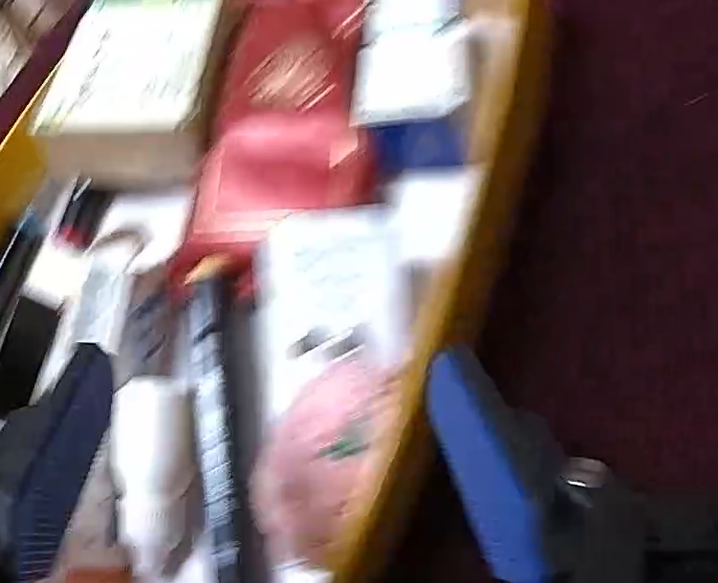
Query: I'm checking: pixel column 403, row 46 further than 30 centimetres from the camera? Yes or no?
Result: No
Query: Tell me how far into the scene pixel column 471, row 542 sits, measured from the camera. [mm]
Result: 156 millimetres
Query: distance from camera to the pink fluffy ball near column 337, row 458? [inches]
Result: 5.5 inches
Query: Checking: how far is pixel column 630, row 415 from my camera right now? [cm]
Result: 15.8 centimetres
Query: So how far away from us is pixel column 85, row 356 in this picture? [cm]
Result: 10.3 centimetres
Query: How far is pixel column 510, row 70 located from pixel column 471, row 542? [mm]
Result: 137 millimetres
